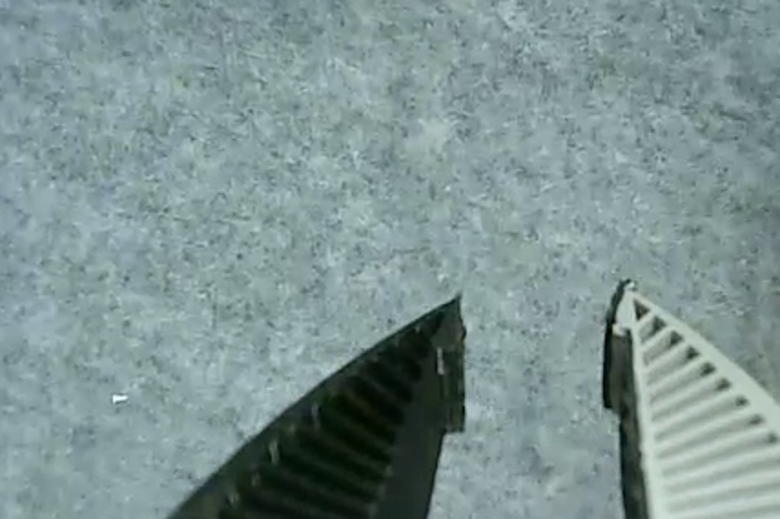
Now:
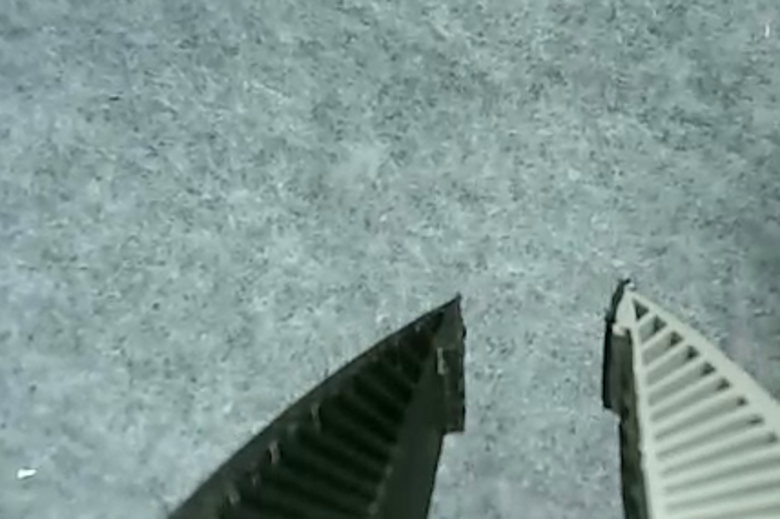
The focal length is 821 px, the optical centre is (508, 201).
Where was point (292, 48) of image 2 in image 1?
[373, 30]
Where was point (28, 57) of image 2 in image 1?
[133, 25]
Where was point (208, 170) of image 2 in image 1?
[292, 137]
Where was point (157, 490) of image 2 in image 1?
[234, 421]
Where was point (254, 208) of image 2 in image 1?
[331, 173]
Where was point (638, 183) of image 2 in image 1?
[678, 168]
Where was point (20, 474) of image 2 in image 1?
[114, 399]
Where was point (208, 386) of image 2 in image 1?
[283, 331]
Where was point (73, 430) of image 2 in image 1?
[162, 363]
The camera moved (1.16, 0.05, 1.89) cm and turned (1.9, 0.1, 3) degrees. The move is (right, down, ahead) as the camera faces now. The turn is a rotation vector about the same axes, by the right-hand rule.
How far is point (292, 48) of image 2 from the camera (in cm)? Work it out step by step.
Same point in image 1: (373, 30)
Lens distortion: small
Without the rotation = (373, 30) rotated by (-1.9, -0.1, -3) degrees = (364, 65)
Shift in x = 364 - 292 = 72 px
Pixels from centre = 364 - 508 = -144 px
Depth = (focal length * move right - pixels from centre * move ahead) / shift = (821 * 1.16 - (-144) * 1.89) / 72 = (952.36 - (-272.16)) / 72 = 1224.52 / 72 = 17.0 cm
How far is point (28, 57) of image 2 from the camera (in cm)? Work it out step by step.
Same point in image 1: (133, 25)
Lens distortion: small
Without the rotation = (133, 25) rotated by (-1.9, -0.1, -3) degrees = (126, 73)
Shift in x = 126 - 28 = 98 px
Pixels from centre = 126 - 508 = -382 px
Depth = (focal length * move right - pixels from centre * move ahead) / shift = (821 * 1.16 - (-382) * 1.89) / 98 = (952.36 - (-721.98)) / 98 = 1674.34 / 98 = 17.1 cm
